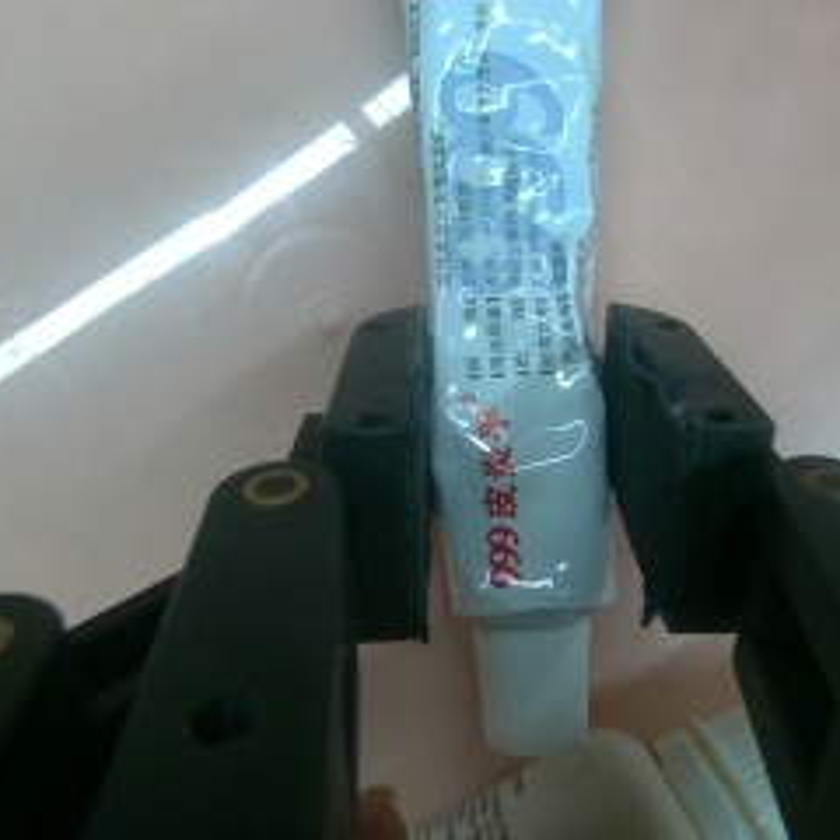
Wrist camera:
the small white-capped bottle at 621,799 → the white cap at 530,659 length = 2 cm.
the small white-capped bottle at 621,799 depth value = 9 cm.
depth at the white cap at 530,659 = 10 cm.
